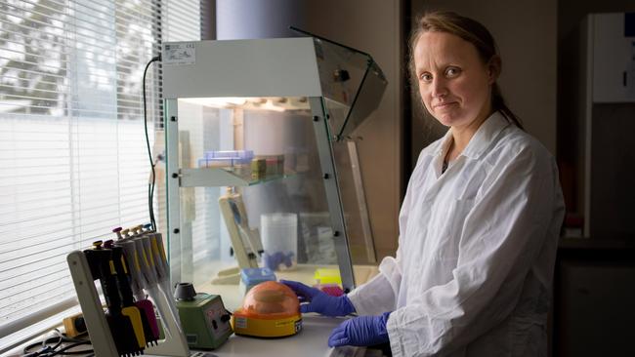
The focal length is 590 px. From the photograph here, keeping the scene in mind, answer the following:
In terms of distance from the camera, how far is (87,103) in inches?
79.2

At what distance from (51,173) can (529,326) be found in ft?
4.80

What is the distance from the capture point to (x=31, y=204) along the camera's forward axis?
173cm

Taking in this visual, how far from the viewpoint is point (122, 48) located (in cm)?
225

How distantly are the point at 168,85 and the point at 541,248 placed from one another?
4.00ft

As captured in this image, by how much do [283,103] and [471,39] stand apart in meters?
0.69

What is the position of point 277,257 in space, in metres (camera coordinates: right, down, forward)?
(-0.16, 0.32, 2.38)

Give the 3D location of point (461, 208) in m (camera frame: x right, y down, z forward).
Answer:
(0.38, 0.08, 1.53)

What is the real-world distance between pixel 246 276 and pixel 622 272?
248cm

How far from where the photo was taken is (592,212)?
11.4ft

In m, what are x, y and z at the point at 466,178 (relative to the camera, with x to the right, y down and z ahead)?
(0.40, 0.00, 1.58)

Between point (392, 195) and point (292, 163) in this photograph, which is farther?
point (392, 195)

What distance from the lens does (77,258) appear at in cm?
122

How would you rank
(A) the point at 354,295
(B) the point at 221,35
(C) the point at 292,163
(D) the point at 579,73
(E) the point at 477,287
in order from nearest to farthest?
(E) the point at 477,287, (A) the point at 354,295, (C) the point at 292,163, (B) the point at 221,35, (D) the point at 579,73

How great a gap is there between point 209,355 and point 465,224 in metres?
0.73

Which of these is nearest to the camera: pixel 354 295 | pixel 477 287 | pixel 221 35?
pixel 477 287

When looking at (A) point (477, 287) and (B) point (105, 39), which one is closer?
(A) point (477, 287)

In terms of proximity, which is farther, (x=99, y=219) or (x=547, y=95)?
(x=547, y=95)

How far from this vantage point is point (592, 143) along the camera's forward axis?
3.45 m

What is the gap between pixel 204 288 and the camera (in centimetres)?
204

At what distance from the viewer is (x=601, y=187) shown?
3475 millimetres

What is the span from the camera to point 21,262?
1.69 metres

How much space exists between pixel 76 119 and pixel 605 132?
2911 mm
